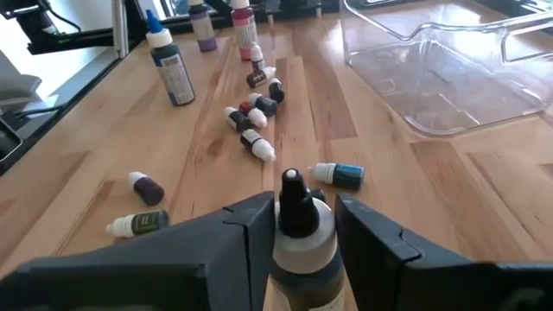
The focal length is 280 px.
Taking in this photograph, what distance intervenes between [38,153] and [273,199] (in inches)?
15.10

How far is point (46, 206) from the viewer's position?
27.0 cm

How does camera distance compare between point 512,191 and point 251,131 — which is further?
point 251,131

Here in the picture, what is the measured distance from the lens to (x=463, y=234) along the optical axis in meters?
0.193

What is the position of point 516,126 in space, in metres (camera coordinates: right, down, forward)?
(0.229, -0.028, 0.270)

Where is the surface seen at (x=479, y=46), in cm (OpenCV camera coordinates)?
(15.7, -8.7, 22.1)

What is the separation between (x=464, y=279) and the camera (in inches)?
1.60

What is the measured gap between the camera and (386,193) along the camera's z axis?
22.8cm

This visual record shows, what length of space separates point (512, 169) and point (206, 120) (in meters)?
0.314

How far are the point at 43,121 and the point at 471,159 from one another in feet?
1.729

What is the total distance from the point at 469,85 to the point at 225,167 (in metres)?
0.243

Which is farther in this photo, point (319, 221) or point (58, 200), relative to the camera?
point (58, 200)

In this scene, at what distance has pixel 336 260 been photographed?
10.5 centimetres

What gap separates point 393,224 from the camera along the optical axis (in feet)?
0.253

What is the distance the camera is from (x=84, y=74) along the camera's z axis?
1.733 ft

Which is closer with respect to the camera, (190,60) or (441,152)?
(441,152)

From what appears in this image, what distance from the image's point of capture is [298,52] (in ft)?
1.556

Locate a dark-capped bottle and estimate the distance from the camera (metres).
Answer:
[297, 238], 0.097 metres
